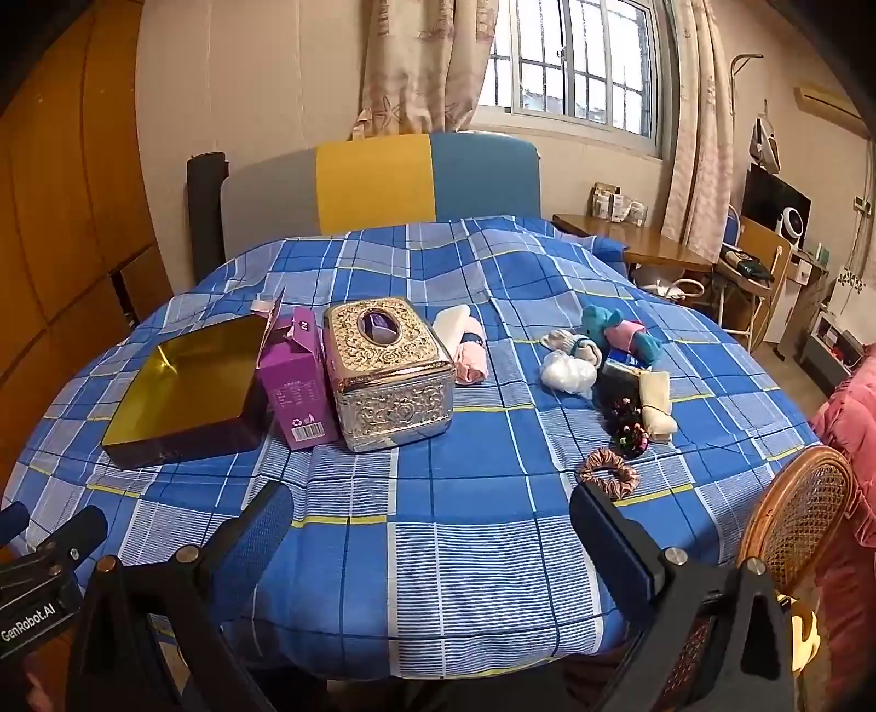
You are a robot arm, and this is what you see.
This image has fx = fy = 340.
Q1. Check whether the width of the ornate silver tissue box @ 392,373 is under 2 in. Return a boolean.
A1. False

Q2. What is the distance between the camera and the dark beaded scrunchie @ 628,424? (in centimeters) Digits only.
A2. 35.5

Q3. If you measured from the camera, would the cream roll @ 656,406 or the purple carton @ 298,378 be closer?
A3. purple carton

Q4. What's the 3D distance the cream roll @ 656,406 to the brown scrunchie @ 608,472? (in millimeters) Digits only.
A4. 131

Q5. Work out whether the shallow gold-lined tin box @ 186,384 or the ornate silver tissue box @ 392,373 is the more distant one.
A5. shallow gold-lined tin box

